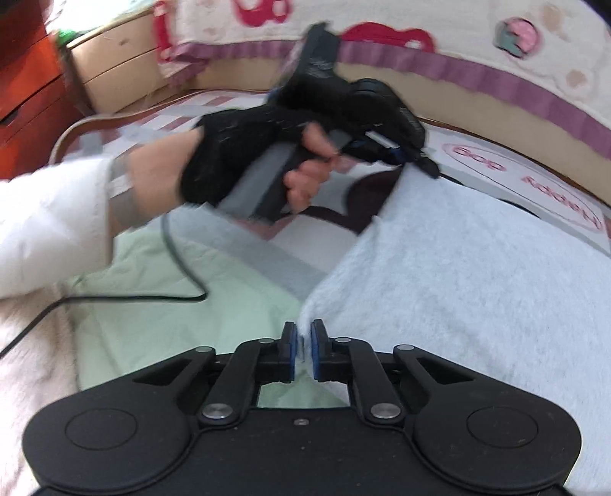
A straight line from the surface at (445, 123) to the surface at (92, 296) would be 55.0 centimeters long.
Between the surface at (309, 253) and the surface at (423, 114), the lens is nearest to the surface at (309, 253).
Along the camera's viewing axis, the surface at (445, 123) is 37.7 centimeters out.
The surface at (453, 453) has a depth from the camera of 3.8 centimeters.
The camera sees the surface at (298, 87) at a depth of 16.1 centimeters.
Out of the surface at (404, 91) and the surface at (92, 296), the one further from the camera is the surface at (404, 91).
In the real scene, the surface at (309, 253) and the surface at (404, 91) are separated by 36.6 centimeters, point to point.
